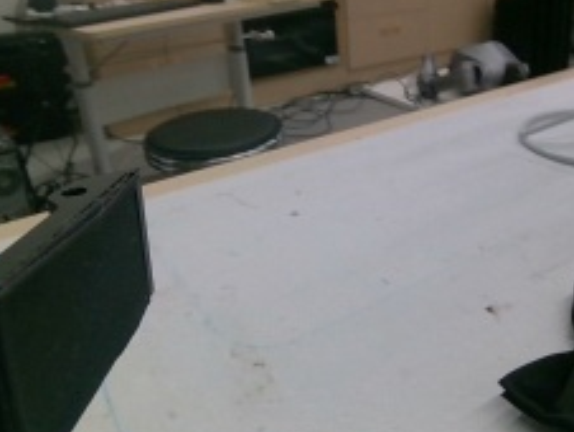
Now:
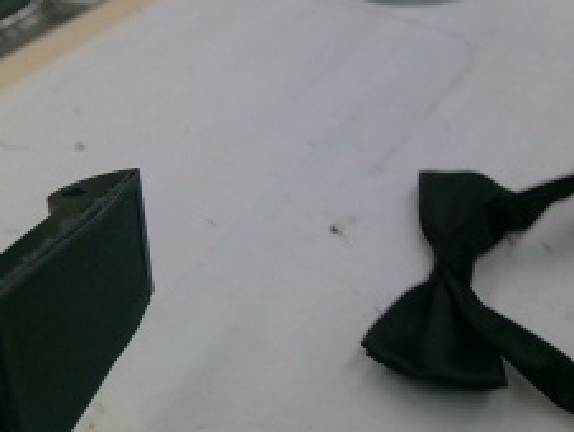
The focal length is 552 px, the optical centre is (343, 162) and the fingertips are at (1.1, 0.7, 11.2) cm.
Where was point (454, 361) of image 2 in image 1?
out of view
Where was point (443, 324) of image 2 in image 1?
out of view
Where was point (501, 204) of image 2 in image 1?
out of view
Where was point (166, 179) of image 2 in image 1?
[355, 246]
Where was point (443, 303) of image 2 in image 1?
out of view
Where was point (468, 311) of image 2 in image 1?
out of view
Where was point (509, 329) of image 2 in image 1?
out of view
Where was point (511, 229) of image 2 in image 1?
out of view
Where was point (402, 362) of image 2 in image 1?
[535, 405]
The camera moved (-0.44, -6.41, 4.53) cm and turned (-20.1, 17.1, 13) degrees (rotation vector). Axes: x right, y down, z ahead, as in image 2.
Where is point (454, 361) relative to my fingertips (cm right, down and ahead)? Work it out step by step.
Match in image 1: out of view, so can't triangulate
Depth by eye ≈ 17.8 cm
Right of the camera = (x - centre x) · depth / focal length = (454 - 343) · 17.8 / 552 = 3.6 cm
Down from the camera = (y - centre y) · depth / focal length = (361 - 162) · 17.8 / 552 = 6.4 cm
Offset = (right, down, depth) - fingertips = (3.6, 6.4, 17.8) - (1.1, 0.7, 11.2) = (2.5, 5.7, 6.6) cm
Between the fingers? no
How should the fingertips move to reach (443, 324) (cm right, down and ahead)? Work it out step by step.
Match in image 1: out of view, so can't triangulate
Depth by eye ≈ 18.8 cm
Right of the camera = (x - centre x) · depth / focal length = (443 - 343) · 18.8 / 552 = 3.4 cm
Down from the camera = (y - centre y) · depth / focal length = (324 - 162) · 18.8 / 552 = 5.5 cm
Offset = (right, down, depth) - fingertips = (3.4, 5.5, 18.8) - (1.1, 0.7, 11.2) = (2.3, 4.8, 7.6) cm
Between the fingers? no
